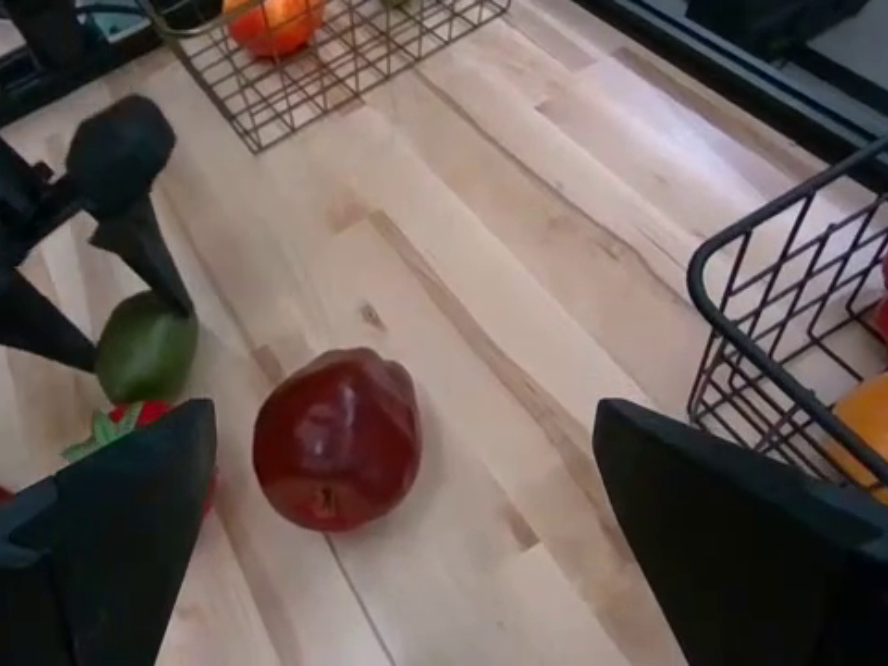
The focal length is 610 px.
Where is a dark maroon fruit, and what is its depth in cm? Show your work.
Pixel: (335, 439)
Edge pixels: (336, 350), (336, 531)
Size in pixels = 531 - 350 = 181 px
Real size ≈ 8.1 cm
Depth = focal length × real size / size in pixels = 610 × 8.1 / 181 = 27.3 cm
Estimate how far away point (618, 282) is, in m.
0.340
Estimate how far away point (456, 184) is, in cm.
39.9
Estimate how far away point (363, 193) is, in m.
0.410
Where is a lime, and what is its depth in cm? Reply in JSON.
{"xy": [147, 346], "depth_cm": 32.5}
